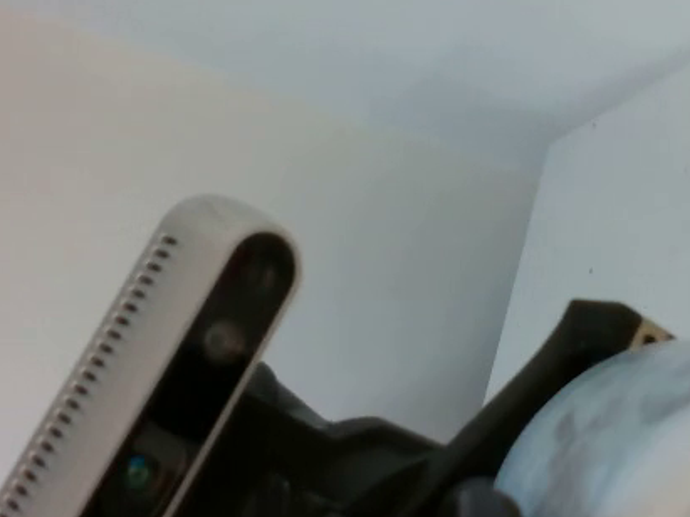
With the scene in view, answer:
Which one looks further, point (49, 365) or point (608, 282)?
point (49, 365)

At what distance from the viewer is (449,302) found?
144.9cm

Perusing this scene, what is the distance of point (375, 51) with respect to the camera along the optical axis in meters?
1.142

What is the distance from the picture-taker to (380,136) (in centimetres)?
142.2

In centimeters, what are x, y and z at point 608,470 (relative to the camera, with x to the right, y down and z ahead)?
(2.5, 2.0, 9.6)

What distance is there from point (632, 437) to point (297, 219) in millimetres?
1318

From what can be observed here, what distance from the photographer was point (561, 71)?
104.3 cm

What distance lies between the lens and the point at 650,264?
34.75 inches

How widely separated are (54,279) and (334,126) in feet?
1.376

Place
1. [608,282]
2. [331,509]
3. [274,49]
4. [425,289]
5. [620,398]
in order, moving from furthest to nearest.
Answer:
[425,289]
[274,49]
[608,282]
[331,509]
[620,398]

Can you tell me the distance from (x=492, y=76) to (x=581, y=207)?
0.570 feet

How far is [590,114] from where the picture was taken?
113.6cm

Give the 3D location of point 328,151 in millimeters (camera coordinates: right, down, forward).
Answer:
(-23, -147, 1410)

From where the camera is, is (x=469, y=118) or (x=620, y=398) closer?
(x=620, y=398)

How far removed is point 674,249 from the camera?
2.775 ft

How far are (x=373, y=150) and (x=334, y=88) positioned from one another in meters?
0.137

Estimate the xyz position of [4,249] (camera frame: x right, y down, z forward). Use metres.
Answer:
(-0.428, -0.011, 1.325)

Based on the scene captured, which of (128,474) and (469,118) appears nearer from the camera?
(128,474)

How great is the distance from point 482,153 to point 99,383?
3.987ft

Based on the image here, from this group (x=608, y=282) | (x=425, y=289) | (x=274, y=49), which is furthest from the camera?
(x=425, y=289)

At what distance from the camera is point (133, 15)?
128.1 cm

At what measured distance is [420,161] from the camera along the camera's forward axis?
1.435 m

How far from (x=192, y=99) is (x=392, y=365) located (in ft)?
1.491
